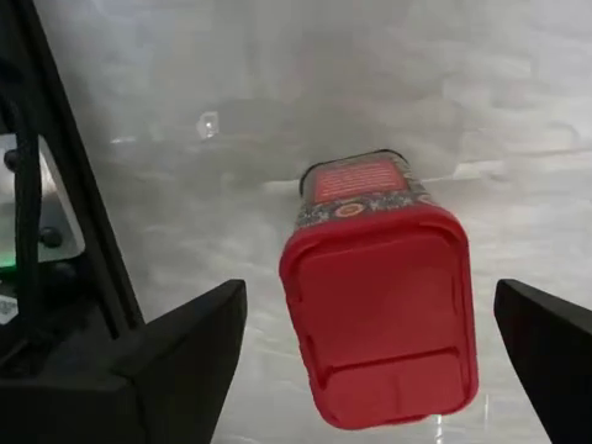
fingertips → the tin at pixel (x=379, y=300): 0.4 centimeters
